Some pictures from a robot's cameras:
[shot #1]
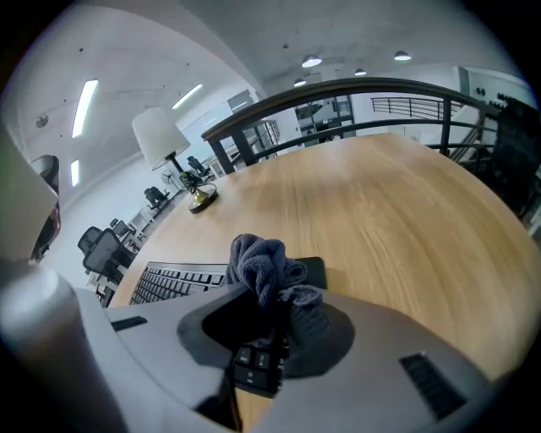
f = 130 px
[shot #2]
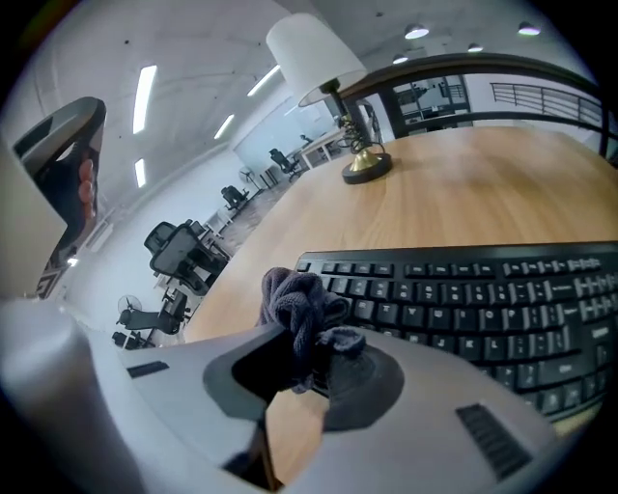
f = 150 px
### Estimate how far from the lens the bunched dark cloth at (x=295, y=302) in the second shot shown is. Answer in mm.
74 mm

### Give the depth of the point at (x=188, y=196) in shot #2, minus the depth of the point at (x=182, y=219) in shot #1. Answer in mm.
3443 mm

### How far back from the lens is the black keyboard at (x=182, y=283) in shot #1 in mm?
168 mm

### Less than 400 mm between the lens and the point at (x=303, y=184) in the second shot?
no

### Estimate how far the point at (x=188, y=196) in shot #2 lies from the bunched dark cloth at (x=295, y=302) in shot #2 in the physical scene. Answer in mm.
5792 mm

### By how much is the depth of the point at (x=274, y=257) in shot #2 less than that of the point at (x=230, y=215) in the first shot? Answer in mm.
42 mm

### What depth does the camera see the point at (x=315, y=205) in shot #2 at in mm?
330 mm

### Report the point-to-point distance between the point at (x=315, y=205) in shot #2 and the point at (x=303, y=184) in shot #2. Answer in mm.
233 mm

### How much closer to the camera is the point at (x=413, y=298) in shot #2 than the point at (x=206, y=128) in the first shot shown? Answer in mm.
3770 mm

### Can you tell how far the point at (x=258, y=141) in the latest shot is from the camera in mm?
4461 mm

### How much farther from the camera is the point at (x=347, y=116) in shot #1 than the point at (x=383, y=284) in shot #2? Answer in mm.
4670 mm

